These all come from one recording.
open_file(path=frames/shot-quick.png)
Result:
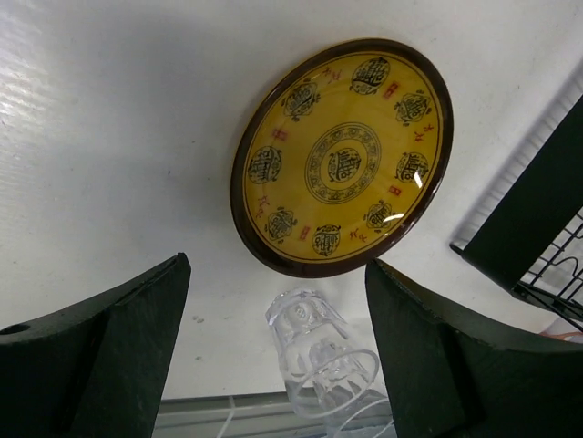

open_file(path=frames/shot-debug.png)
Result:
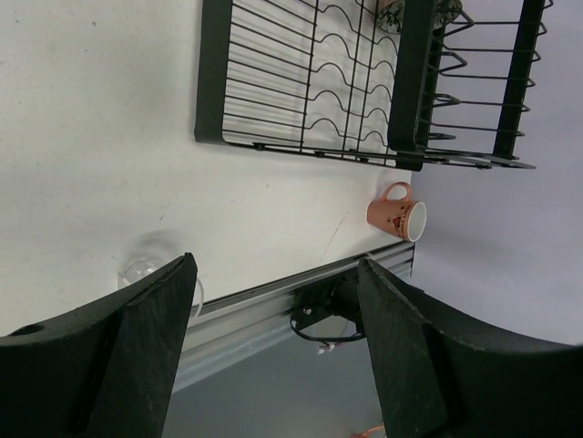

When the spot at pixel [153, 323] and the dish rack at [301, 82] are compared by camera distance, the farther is the dish rack at [301, 82].
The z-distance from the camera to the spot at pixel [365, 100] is 54 cm.
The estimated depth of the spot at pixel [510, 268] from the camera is 69 cm.
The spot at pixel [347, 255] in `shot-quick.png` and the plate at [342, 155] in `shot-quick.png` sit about 8 cm from each other.
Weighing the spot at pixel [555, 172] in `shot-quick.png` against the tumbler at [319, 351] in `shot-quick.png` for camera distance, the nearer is the tumbler at [319, 351] in `shot-quick.png`.
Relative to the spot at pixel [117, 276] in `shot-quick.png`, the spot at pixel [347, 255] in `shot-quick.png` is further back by 5 cm.
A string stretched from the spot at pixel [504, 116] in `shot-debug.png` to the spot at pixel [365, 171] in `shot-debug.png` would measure 29 cm.
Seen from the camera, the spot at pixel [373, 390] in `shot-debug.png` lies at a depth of 83 cm.
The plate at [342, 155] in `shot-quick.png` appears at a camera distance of 22 cm.
